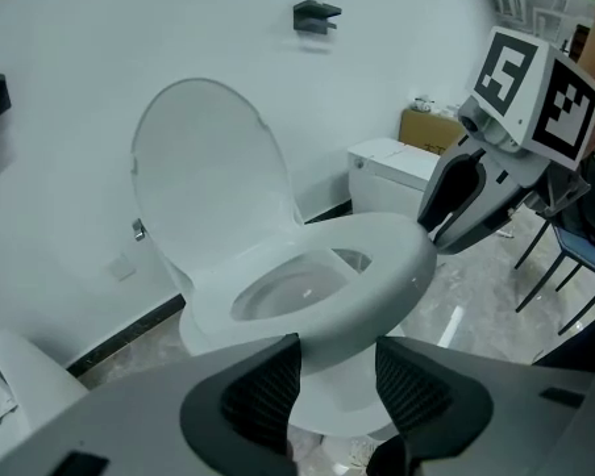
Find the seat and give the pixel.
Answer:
[366, 283]

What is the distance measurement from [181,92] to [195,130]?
84 millimetres

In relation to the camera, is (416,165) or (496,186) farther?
(416,165)

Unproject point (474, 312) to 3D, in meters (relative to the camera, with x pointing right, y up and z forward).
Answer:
(0.787, -0.349, 0.653)

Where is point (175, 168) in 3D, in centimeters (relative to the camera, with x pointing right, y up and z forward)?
(-25.2, 13.8, 37.9)

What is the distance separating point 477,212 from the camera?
0.397 ft

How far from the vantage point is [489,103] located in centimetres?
8.1

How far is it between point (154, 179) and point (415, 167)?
34.09 inches

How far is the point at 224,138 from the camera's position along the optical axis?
0.411 m

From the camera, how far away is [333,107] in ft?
2.808

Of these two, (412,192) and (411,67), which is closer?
(412,192)

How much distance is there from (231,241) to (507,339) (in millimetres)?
1151

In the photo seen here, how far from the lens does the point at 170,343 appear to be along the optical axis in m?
0.769

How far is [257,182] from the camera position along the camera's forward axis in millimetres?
484

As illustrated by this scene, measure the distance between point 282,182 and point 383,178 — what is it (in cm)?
49.2

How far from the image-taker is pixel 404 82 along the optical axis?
99.0 centimetres

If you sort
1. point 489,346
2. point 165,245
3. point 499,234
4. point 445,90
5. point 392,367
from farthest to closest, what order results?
point 445,90 > point 499,234 > point 489,346 > point 165,245 > point 392,367

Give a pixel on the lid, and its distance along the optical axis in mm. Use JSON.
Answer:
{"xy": [203, 174], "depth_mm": 413}

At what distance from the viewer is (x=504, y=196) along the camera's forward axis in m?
0.096
